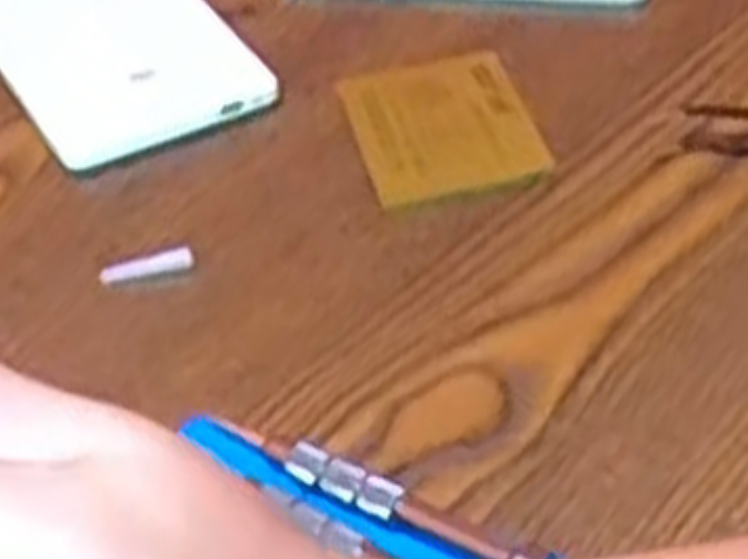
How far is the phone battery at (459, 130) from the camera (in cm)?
53.0
